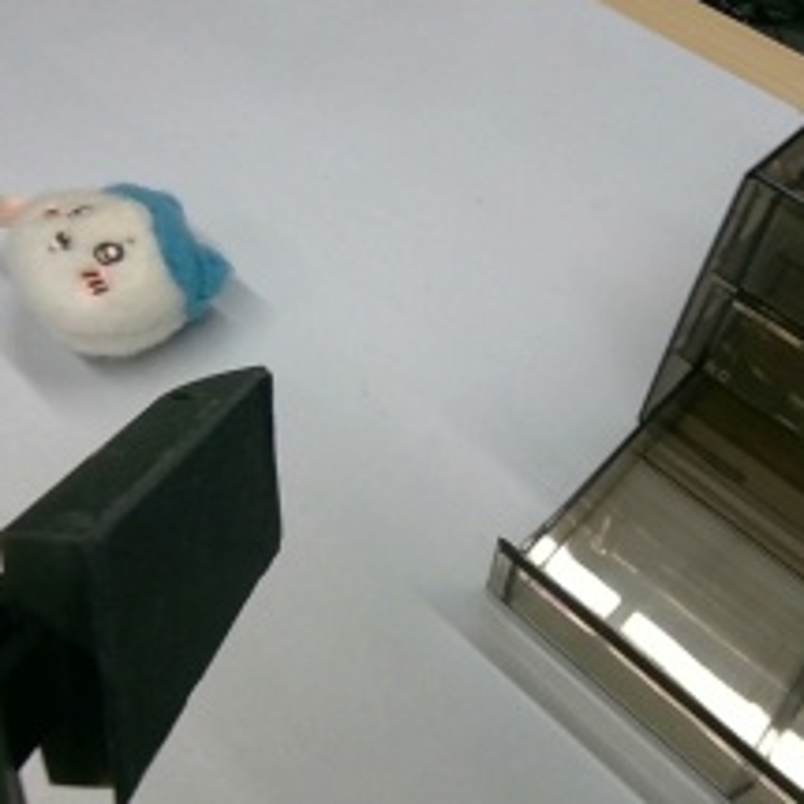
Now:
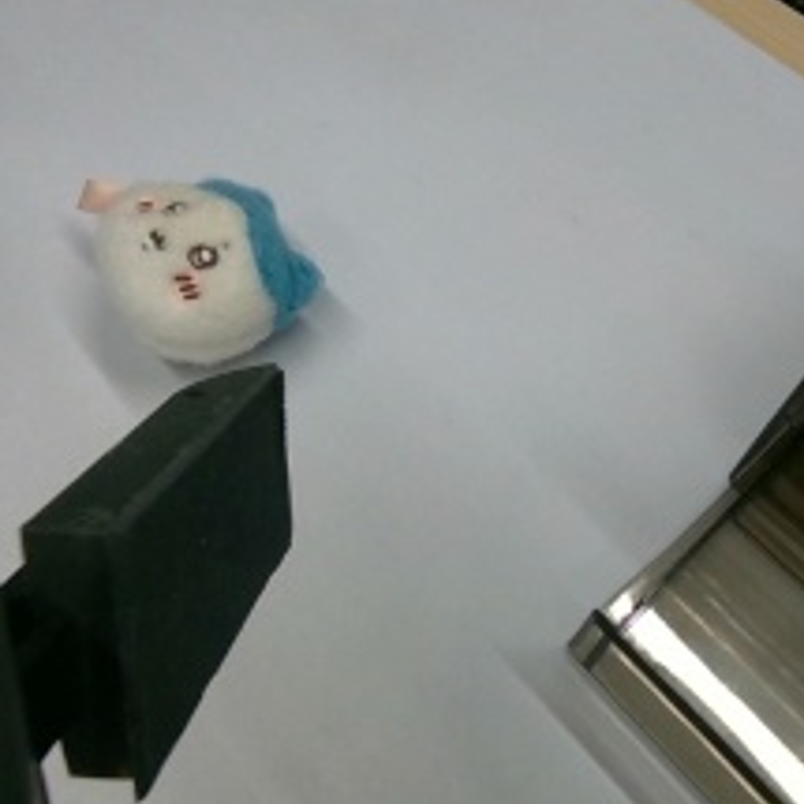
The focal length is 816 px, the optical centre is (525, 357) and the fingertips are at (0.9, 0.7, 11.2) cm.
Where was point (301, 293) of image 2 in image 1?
[209, 283]
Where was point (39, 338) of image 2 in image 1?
out of view
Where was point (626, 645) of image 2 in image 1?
[545, 579]
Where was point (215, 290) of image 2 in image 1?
[122, 283]
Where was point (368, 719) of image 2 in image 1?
[296, 669]
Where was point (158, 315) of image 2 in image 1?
[69, 312]
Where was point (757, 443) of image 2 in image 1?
[656, 381]
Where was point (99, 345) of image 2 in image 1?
[16, 349]
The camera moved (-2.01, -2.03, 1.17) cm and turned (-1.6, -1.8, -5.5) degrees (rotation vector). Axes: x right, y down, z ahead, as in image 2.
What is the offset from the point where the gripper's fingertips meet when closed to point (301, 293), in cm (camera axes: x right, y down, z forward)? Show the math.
Same point in image 1: (209, 283)
Lens distortion: small
Without the rotation = (209, 283) rotated by (1.6, 1.8, 5.5) degrees = (247, 232)
Disparity in y = 232 − 293 = -61 px
Pixels from centre = 232 − 357 = -125 px
Depth = (focal length × move down − pixels from centre × move ahead) ÷ disparity = (816 × (-2.03) − (-125) × 1.17) ÷ (-61) = (-1656.48 − (-146.25)) ÷ (-61) = -1510.23 ÷ (-61) = 24.8 cm
Right of the camera = (x − centre x) × depth ÷ focal length = (301 − 525) × 24.8 ÷ 816 = -6.8 cm
Down from the camera = (y − centre y) × depth ÷ focal length = (293 − 357) × 24.8 ÷ 816 = -1.9 cm
Offset = (right, down, depth) − fingertips = (-6.8, -1.9, 24.8) − (0.9, 0.7, 11.2) = (-7.7, -2.6, 13.6) cm
Is that point where the fingertips would close? no
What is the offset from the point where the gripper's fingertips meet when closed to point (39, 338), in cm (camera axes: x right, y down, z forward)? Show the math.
Same point in image 1: out of view, so can't triangulate
Depth ≈ 23.9 cm
Right of the camera ≈ -14.4 cm
Down from the camera ≈ -0.6 cm
Offset = (right, down, depth) − fingertips = (-14.4, -0.6, 23.9) − (0.9, 0.7, 11.2) = (-15.3, -1.3, 12.7) cm
Is that point where the fingertips would close? no
